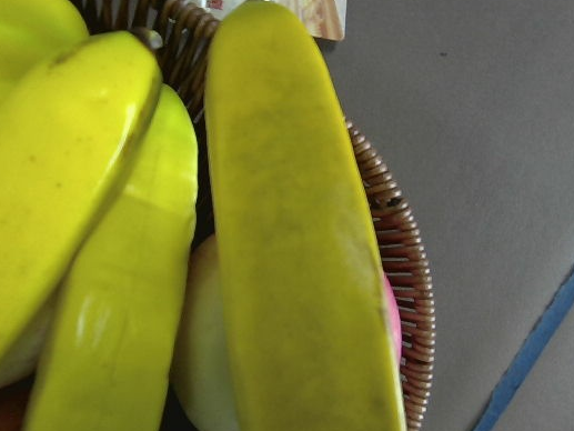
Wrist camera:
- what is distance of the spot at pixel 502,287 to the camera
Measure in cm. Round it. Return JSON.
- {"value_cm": 24}
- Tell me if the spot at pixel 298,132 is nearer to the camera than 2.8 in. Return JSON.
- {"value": false}
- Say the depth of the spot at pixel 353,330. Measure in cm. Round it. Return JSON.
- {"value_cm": 10}
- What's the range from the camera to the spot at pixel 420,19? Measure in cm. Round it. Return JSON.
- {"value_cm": 22}
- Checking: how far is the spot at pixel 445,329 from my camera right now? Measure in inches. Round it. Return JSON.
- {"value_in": 9}
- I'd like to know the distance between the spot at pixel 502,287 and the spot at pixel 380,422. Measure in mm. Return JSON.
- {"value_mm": 162}
